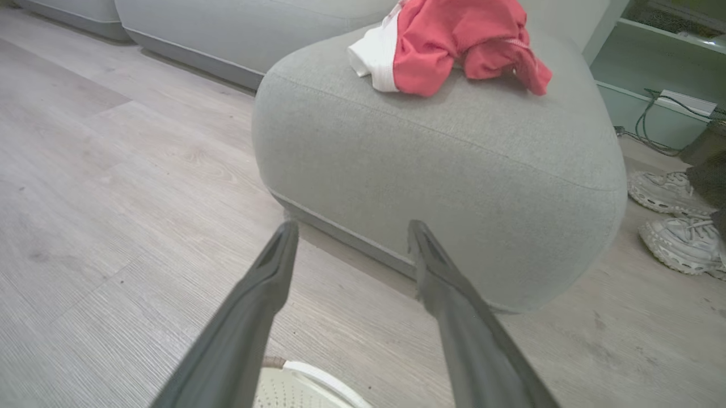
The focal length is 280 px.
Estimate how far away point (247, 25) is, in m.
0.907
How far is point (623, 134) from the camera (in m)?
1.268
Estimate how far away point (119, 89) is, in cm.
102.0
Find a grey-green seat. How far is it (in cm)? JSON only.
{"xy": [453, 158], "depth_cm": 35.6}
